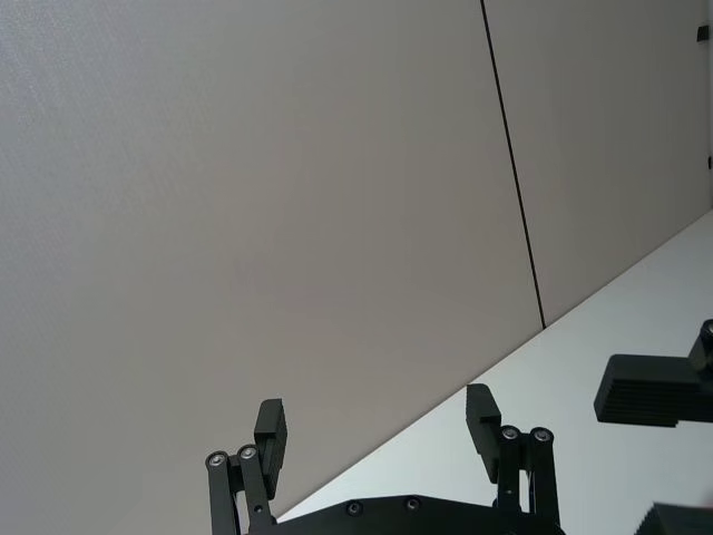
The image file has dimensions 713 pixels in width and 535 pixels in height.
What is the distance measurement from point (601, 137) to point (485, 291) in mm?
243

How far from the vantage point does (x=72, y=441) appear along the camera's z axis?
0.917ft

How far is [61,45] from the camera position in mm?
257

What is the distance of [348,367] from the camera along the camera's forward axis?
1.234 feet

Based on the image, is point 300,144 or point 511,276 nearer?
point 300,144

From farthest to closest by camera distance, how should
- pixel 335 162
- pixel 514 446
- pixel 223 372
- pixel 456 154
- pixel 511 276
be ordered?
pixel 511 276, pixel 456 154, pixel 335 162, pixel 223 372, pixel 514 446

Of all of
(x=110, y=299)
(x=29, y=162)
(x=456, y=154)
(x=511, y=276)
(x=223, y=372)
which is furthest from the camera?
(x=511, y=276)

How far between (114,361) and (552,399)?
35.0cm

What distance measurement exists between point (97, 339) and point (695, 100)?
764 millimetres

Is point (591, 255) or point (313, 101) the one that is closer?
point (313, 101)

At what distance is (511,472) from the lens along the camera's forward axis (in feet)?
0.422

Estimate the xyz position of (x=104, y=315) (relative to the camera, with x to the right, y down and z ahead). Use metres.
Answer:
(-0.164, 0.036, 0.281)

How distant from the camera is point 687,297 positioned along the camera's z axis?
0.471m

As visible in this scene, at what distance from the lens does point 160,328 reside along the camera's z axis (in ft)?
0.980

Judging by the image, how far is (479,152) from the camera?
422 millimetres

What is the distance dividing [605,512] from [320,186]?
294 millimetres

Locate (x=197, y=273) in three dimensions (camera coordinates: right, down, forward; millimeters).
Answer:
(-112, 9, 307)

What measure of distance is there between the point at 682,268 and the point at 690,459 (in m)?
0.322

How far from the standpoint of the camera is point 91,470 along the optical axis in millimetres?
287

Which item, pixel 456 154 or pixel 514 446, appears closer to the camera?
pixel 514 446

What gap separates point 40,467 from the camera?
0.272 m

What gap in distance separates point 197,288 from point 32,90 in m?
0.151

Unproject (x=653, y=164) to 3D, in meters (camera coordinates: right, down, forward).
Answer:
(0.387, -0.126, 0.570)
